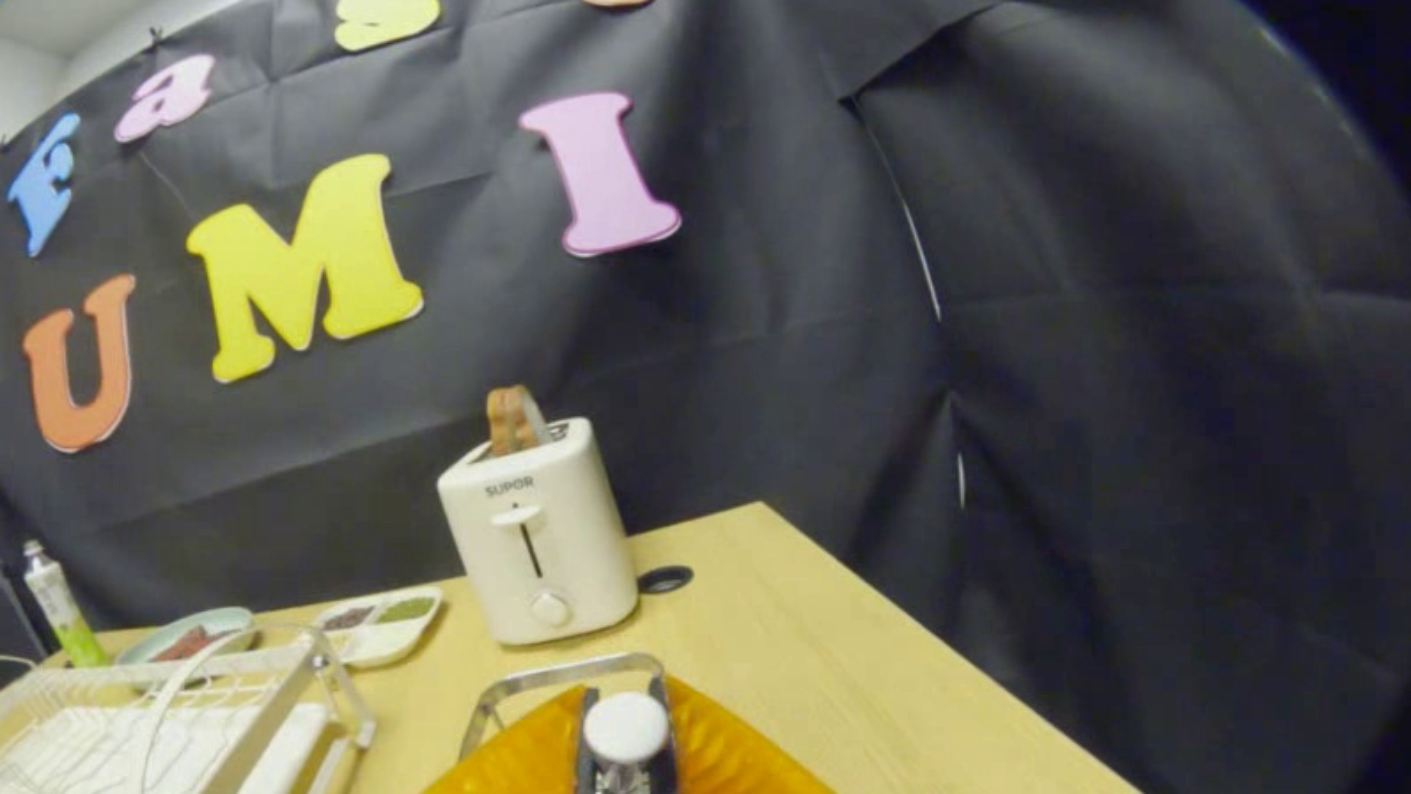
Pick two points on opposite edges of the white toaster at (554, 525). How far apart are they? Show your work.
Real span ≈ 12.2 cm
Edge pixels: (460, 555), (616, 506)
Span in pixels = √((616 - 460)² + (555 - 506)²) = 164 px
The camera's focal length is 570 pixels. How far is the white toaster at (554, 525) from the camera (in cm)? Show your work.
Depth = focal length × real span / span in pixels = 570 × 12.2 / 164 = 42.4 cm
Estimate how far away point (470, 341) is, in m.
0.698
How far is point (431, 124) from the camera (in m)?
0.652
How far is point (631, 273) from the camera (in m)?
0.710
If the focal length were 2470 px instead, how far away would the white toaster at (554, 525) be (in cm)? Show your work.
Depth = focal length × real span / span in pixels = 2470 × 12.2 / 164 = 183.7 cm
